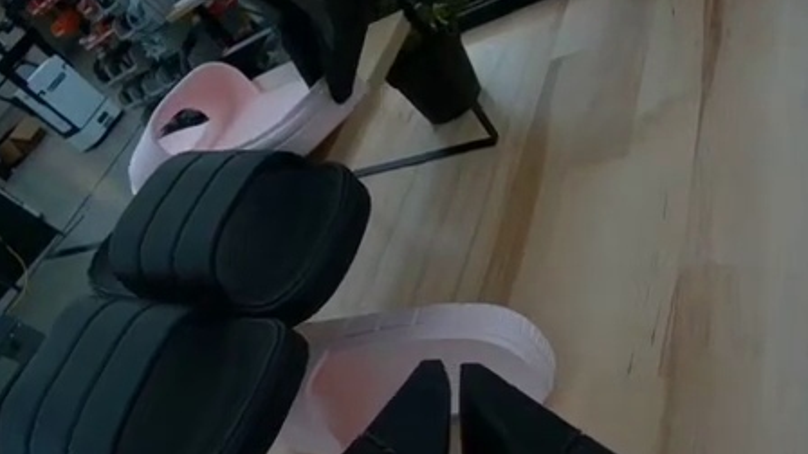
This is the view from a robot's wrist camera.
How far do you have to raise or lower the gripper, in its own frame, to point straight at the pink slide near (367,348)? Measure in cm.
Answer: 9.4cm down
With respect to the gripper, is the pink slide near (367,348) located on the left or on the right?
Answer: left
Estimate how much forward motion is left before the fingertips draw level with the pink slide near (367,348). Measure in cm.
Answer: 22.0cm
